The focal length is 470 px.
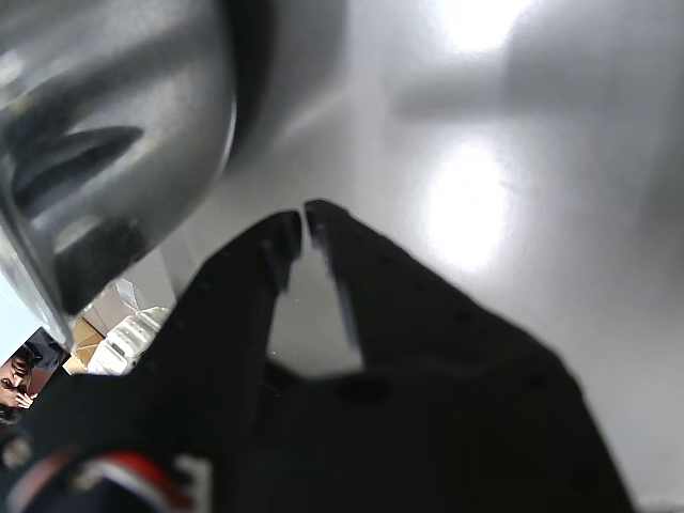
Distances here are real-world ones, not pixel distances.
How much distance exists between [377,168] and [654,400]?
13.9cm

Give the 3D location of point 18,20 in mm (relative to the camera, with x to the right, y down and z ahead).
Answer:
(-71, -55, 70)

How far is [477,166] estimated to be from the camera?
129 millimetres

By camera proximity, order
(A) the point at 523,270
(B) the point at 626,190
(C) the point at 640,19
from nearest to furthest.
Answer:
(C) the point at 640,19, (B) the point at 626,190, (A) the point at 523,270

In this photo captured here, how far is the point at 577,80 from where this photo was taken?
0.094 meters

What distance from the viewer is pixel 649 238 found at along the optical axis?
104 millimetres

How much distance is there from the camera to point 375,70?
0.414ft

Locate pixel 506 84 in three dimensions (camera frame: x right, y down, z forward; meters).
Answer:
(0.046, -0.046, 0.107)

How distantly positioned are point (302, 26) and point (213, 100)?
37 mm

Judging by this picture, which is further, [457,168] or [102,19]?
[457,168]

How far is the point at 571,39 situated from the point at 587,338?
101 mm

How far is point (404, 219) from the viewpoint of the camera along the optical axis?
15.9 cm

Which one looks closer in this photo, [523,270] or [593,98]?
[593,98]

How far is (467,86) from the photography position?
11.4cm

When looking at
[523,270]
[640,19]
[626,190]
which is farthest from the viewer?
[523,270]

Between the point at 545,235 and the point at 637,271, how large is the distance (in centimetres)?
3.3

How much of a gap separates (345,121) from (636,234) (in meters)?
0.099

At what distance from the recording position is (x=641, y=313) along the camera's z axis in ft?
0.389

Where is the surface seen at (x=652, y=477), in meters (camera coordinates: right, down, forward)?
(0.155, 0.105, 0.151)

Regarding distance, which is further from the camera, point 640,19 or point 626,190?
point 626,190

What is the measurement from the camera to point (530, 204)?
0.411ft

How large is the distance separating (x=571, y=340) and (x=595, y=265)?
3.5 cm

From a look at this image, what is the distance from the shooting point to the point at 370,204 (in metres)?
0.164
